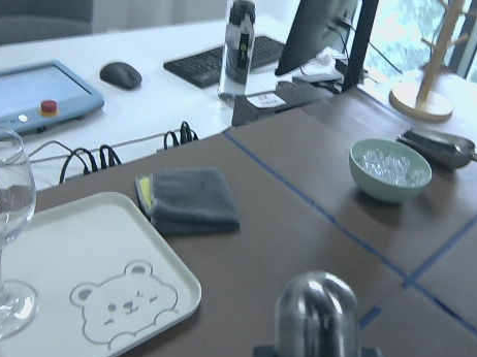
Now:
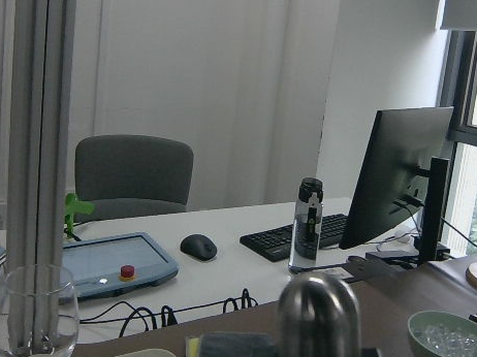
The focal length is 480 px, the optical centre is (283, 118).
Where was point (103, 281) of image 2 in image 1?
[23, 118]
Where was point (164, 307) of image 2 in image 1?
[103, 147]
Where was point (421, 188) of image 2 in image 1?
[350, 9]
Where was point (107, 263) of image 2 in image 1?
[23, 97]
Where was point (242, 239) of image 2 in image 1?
[166, 66]
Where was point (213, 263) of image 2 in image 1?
[139, 92]
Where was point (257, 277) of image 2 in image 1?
[189, 105]
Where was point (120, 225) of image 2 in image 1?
[24, 51]
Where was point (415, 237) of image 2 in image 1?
[337, 60]
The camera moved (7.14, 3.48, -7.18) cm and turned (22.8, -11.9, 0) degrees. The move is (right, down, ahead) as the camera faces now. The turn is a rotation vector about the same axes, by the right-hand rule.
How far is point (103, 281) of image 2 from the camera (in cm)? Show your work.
Match in image 1: (23, 118)
Lens distortion: small
With the camera's turn undone = (23, 118) rotated by (-22.8, 11.9, 0) degrees = (126, 311)
Shift in y = 311 - 281 = 30 px
Pixels from centre = 311 - 118 = 193 px
Depth = (focal length * move down - pixels from centre * move ahead) / shift = (480 * 3.48 - 193 * (-7.18)) / 30 = (1670.4 - (-1385.74)) / 30 = 3056.14 / 30 = 101.9 cm
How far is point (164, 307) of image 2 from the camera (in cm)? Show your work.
Match in image 1: (103, 147)
Lens distortion: small
With the camera's turn undone = (103, 147) rotated by (-22.8, 11.9, 0) degrees = (198, 348)
Shift in y = 348 - 307 = 41 px
Pixels from centre = 348 - 118 = 230 px
Depth = (focal length * move down - pixels from centre * move ahead) / shift = (480 * 3.48 - 230 * (-7.18)) / 41 = (1670.4 - (-1651.4)) / 41 = 3321.8 / 41 = 81.0 cm
